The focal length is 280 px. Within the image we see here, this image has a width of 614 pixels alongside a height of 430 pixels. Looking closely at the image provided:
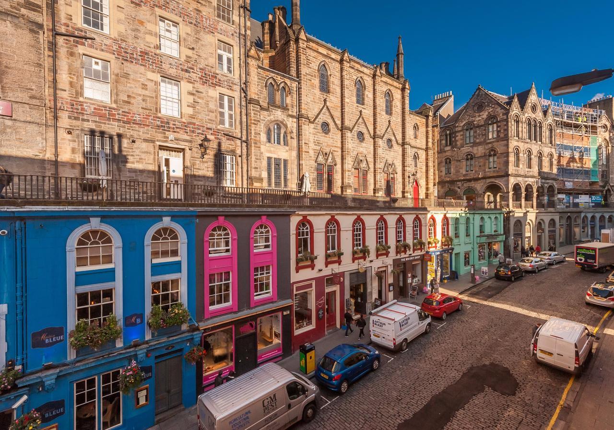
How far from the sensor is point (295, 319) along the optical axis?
1678cm

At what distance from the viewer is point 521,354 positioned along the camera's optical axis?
14.6 m

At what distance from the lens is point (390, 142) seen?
31109mm

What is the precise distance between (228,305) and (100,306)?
506 cm

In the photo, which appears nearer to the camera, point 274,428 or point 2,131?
point 274,428

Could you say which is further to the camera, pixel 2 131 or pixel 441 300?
pixel 441 300

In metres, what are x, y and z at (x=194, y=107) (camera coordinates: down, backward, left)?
(-6.40, -16.53, 6.67)

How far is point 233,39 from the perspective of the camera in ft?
59.5

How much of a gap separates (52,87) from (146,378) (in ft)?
44.1

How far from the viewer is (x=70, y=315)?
31.5ft

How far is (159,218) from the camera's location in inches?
452

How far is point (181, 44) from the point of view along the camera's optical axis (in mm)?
16000

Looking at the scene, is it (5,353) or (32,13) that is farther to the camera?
(32,13)

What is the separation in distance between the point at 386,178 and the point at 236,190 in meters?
19.0

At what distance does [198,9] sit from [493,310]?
28.0 m

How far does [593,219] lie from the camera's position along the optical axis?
5291 cm

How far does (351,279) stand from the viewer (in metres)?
20.2

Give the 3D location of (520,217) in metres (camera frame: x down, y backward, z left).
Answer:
(0.41, -39.34, -30.16)

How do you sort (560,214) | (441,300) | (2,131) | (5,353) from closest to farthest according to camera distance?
(5,353) → (2,131) → (441,300) → (560,214)

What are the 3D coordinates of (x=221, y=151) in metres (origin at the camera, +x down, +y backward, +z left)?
(-4.01, -17.67, 5.43)

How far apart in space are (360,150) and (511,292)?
1843 centimetres

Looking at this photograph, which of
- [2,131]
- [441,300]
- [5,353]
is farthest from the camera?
[441,300]

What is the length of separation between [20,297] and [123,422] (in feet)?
19.0
